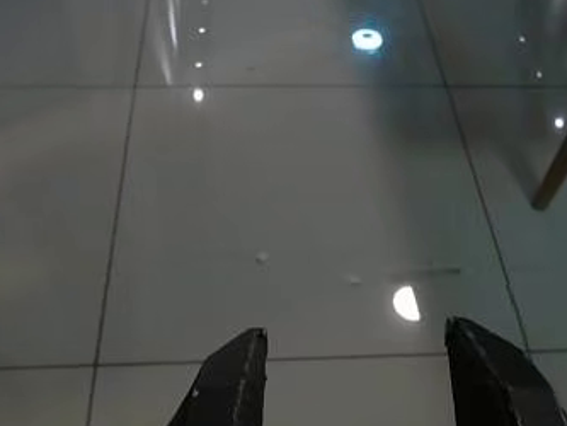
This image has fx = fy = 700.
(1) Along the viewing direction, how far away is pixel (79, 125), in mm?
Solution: 1052
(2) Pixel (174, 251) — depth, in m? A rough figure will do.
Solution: 0.91
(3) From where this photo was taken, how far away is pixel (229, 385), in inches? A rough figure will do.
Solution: 3
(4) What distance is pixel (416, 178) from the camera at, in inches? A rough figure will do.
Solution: 40
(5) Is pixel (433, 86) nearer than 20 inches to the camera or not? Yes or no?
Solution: no
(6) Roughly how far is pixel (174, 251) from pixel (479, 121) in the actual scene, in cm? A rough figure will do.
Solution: 52
